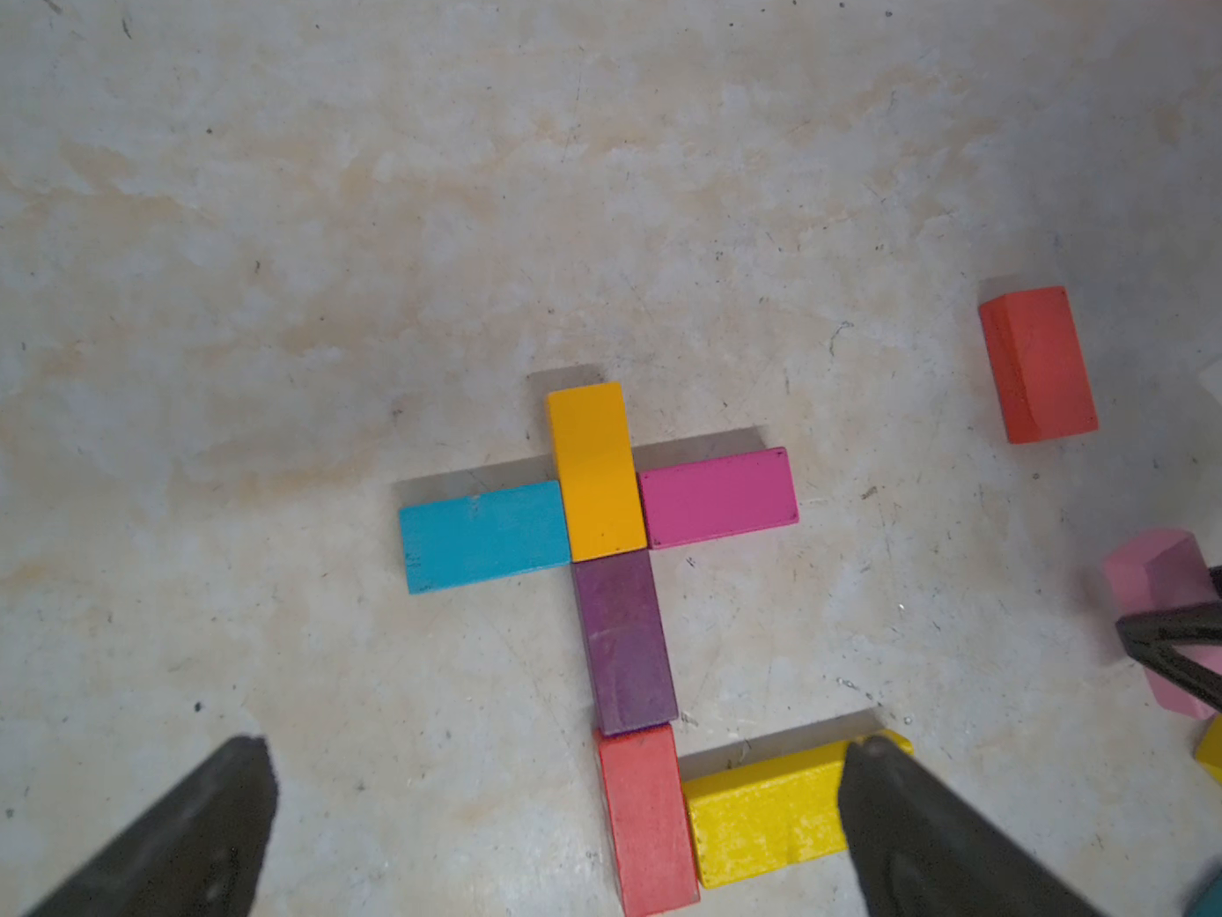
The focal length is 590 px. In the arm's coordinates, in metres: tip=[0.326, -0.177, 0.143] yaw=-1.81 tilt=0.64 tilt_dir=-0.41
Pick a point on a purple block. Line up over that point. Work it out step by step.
Purple block: pixel (610, 580)
Going straight down, the gripper lands at: (491, 614)
Offset right in the picture ≈ 0.042 m
Offset up in the picture ≈ 0.012 m
Picture right, in the arm's axes = (cos(yaw), sin(yaw)) = (cos(-1.81), sin(-1.81)) = (-0.237, -0.972)
Picture up, in the arm's axes = (-sin(yaw), cos(yaw)) = (0.972, -0.237)
Move = offset right · picture right + offset up · picture up = 0.042 · (-0.237, -0.972) + 0.012 · (0.972, -0.237) = (0.002, -0.044) m
Goal = tip + move = (0.326, -0.177) + (0.002, -0.044) = (0.328, -0.221) m
Distance to move = √(0.002² + (-0.044)²) = 0.044 m
Lined up to begin with (within 0.02 m)? 0.044 ≥ 0.02, so no
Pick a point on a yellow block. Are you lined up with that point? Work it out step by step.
Yellow block: pixel (762, 809)
Going straight down, the gripper lands at: (491, 614)
Offset right in the picture ≈ 0.097 m
Offset up in the picture ≈ -0.063 m
Picture right, in the arm's axes = (cos(yaw), sin(yaw)) = (cos(-1.81), sin(-1.81)) = (-0.237, -0.972)
Picture up, in the arm's axes = (-sin(yaw), cos(yaw)) = (0.972, -0.237)
Move = offset right · picture right + offset up · picture up = 0.097 · (-0.237, -0.972) + (-0.063) · (0.972, -0.237) = (-0.084, -0.079) m
Goal = tip + move = (0.326, -0.177) + (-0.084, -0.079) = (0.242, -0.256) m
Distance to move = √((-0.084)² + (-0.079)²) = 0.115 m
Lined up (within 0.02 m)? 0.115 ≥ 0.02, so no
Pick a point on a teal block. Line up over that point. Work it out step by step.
Teal block: pixel (481, 536)
Going straight down, the gripper lands at: (491, 614)
Offset right in the picture ≈ -0.005 m
Offset up in the picture ≈ 0.028 m
Picture right, in the arm's axes = (cos(yaw), sin(yaw)) = (cos(-1.81), sin(-1.81)) = (-0.237, -0.972)
Picture up, in the arm's axes = (-sin(yaw), cos(yaw)) = (0.972, -0.237)
Move = offset right · picture right + offset up · picture up = -0.005 · (-0.237, -0.972) + 0.028 · (0.972, -0.237) = (0.028, -0.002) m
Goal = tip + move = (0.326, -0.177) + (0.028, -0.002) = (0.354, -0.179) m
Distance to move = √(0.028² + (-0.002)²) = 0.028 m
Lined up to begin with (within 0.02 m)? 0.028 ≥ 0.02, so no
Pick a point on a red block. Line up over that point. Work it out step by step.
Red block: pixel (1044, 394)
Going straight down, the gripper lands at: (491, 614)
Offset right in the picture ≈ 0.222 m
Offset up in the picture ≈ 0.080 m
Picture right, in the arm's axes = (cos(yaw), sin(yaw)) = (cos(-1.81), sin(-1.81)) = (-0.237, -0.972)
Picture up, in the arm's axes = (-sin(yaw), cos(yaw)) = (0.972, -0.237)
Move = offset right · picture right + offset up · picture up = 0.222 · (-0.237, -0.972) + 0.080 · (0.972, -0.237) = (0.025, -0.235) m
Goal = tip + move = (0.326, -0.177) + (0.025, -0.235) = (0.351, -0.412) m
Distance to move = √(0.025² + (-0.235)²) = 0.236 m
Lined up to begin with (within 0.02 m)? 0.236 ≥ 0.02, so no
